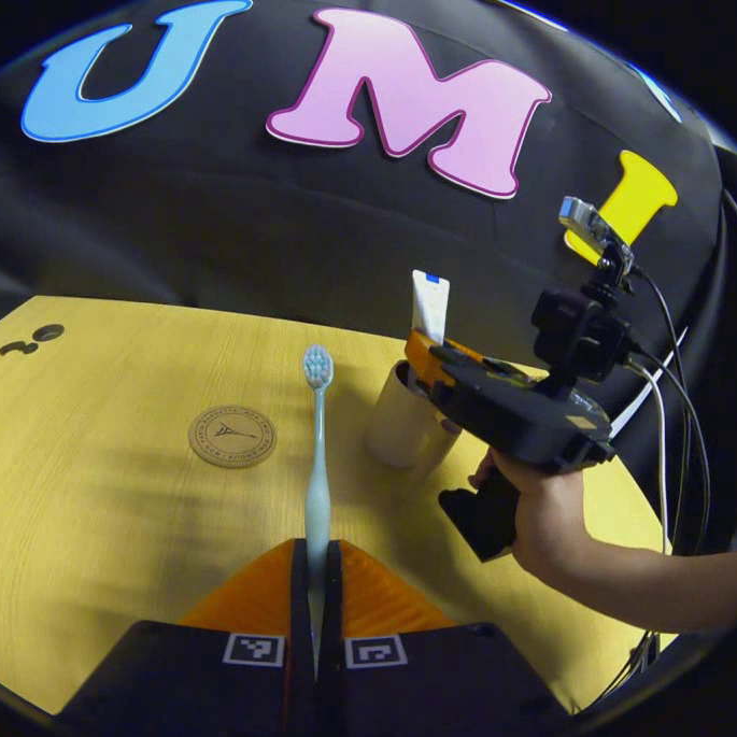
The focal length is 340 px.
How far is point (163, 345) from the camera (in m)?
0.438
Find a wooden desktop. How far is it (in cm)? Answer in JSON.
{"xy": [65, 505], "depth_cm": 21.8}
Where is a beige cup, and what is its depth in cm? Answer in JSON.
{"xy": [398, 419], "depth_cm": 31.9}
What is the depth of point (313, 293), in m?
0.528
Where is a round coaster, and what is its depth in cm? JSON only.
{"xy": [231, 436], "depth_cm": 33.8}
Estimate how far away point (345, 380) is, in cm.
46.9
